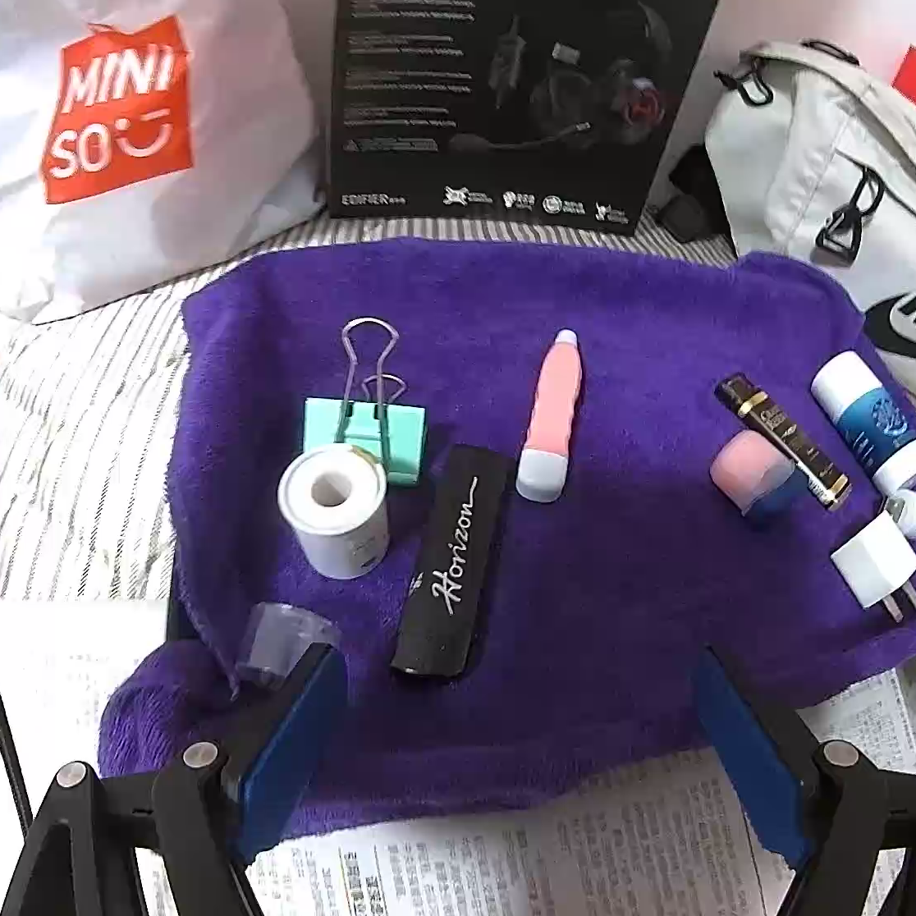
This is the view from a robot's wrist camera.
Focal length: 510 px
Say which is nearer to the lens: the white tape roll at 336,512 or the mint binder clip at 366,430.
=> The nearer to the camera, of the white tape roll at 336,512 and the mint binder clip at 366,430, is the white tape roll.
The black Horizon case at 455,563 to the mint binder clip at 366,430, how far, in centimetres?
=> The Euclidean distance from the black Horizon case at 455,563 to the mint binder clip at 366,430 measures 5.4 cm.
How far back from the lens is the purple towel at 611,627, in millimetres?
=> The purple towel at 611,627 is at a depth of 155 mm.
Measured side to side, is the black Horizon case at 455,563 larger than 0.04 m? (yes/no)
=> no
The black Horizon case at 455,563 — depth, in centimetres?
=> The depth of the black Horizon case at 455,563 is 14.5 cm.
